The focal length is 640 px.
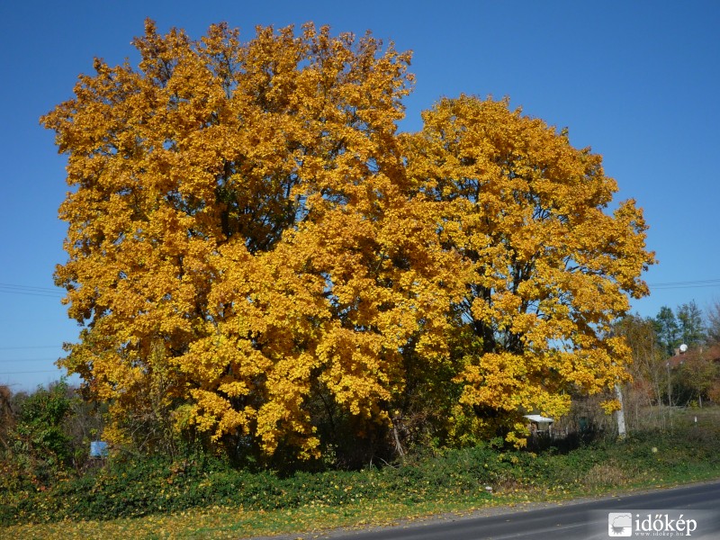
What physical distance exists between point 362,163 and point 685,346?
4585 cm

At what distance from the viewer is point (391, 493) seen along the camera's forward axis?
61.5ft

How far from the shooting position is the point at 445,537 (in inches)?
505

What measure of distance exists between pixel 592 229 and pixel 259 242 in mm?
11165

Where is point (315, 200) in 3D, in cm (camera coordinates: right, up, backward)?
(-128, 200, -1830)

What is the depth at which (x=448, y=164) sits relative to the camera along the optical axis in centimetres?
2294

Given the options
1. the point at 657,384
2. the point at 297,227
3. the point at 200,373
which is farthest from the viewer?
the point at 657,384

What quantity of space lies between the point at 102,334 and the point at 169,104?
745 cm

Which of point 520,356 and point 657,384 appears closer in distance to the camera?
point 520,356

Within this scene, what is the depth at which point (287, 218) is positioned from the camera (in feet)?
69.4

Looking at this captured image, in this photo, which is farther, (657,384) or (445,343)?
(657,384)

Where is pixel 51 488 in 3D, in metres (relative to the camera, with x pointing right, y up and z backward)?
(-8.21, -5.81, -16.97)

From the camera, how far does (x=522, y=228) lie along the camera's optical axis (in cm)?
2103

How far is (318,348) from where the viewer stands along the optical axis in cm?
1709

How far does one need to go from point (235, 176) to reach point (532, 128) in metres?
11.4

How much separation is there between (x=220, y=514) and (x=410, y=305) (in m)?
7.63

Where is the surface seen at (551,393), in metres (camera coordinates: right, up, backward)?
(6.18, -4.00, -20.58)

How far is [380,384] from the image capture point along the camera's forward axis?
18.5 metres

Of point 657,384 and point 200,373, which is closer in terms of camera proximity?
point 200,373

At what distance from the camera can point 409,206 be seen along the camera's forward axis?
62.4ft

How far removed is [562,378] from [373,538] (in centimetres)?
1029

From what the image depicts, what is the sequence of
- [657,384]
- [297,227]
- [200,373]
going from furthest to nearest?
[657,384] → [297,227] → [200,373]

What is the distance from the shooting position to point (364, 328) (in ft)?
61.9
